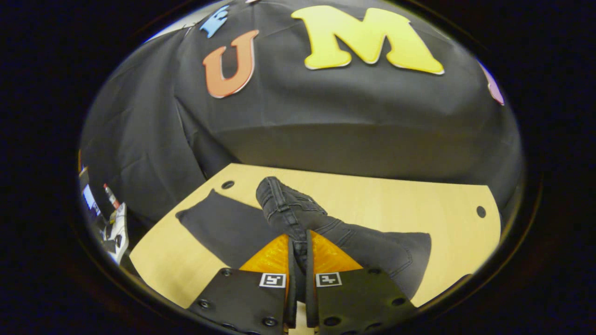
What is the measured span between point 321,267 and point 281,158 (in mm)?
484

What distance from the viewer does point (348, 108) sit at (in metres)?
0.32

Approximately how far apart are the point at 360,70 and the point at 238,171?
61.6cm

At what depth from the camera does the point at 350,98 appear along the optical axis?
305 millimetres

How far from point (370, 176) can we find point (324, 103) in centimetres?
28.5

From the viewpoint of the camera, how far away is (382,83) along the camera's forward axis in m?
0.24

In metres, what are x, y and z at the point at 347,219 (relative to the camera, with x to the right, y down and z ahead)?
(0.110, 0.123, 0.305)

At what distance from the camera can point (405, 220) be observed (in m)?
0.25

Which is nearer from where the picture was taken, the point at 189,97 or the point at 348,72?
the point at 348,72

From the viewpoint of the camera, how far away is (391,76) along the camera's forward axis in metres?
0.22

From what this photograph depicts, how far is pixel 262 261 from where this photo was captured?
8.1 cm

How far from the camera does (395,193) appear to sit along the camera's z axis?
0.34m

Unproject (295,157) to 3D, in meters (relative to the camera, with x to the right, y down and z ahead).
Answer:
(-0.011, -0.053, 0.506)

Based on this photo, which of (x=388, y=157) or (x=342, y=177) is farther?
(x=342, y=177)

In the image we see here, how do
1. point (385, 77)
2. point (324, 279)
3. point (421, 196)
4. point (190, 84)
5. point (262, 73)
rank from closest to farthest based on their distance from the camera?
point (324, 279) < point (385, 77) < point (421, 196) < point (262, 73) < point (190, 84)

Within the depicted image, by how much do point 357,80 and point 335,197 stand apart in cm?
34.3

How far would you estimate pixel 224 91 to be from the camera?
42.8 cm
